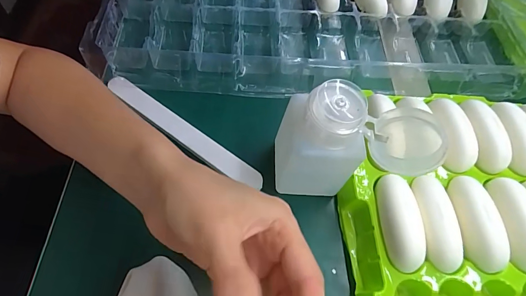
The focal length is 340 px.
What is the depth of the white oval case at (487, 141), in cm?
29.0
